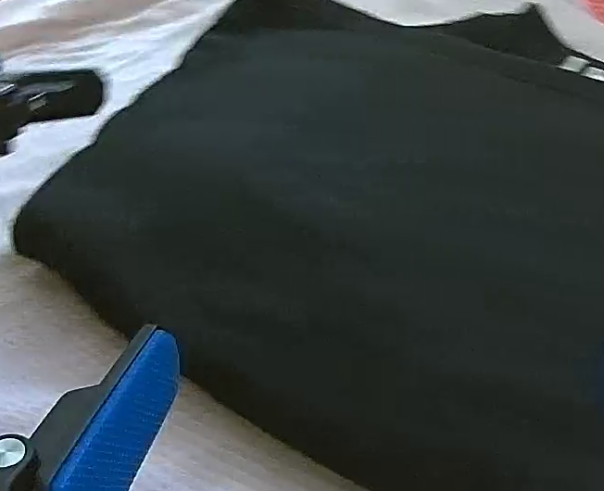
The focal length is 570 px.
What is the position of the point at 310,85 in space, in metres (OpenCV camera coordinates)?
(0.003, -0.077, 0.269)

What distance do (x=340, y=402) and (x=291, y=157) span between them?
4.28 inches

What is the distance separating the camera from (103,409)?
0.302ft

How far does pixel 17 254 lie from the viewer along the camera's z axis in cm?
24.3

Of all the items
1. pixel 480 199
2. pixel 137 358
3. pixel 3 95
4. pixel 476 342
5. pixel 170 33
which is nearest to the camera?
pixel 137 358

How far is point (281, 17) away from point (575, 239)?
0.666 ft

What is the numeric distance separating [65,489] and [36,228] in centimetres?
17.3

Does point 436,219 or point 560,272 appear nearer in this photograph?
point 560,272

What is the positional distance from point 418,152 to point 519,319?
3.55 inches

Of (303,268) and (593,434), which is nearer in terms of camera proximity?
(593,434)

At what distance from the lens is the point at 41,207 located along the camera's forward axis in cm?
23.0

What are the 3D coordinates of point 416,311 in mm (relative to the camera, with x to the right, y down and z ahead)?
(36, 21, 177)

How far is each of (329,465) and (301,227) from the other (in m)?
0.087

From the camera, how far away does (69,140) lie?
29.9 cm

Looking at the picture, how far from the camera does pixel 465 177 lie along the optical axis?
0.220 meters

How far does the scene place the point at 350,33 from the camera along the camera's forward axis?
29.7 centimetres

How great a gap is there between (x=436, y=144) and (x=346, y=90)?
5.7 cm

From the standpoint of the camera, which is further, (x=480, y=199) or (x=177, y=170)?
(x=177, y=170)

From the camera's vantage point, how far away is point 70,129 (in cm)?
30.7

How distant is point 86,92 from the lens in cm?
19.8

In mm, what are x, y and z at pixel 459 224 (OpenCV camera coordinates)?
(58, -7, 204)

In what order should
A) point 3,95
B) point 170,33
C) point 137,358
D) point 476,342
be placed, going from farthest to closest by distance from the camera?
point 170,33, point 476,342, point 3,95, point 137,358

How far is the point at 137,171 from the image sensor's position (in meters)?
0.241
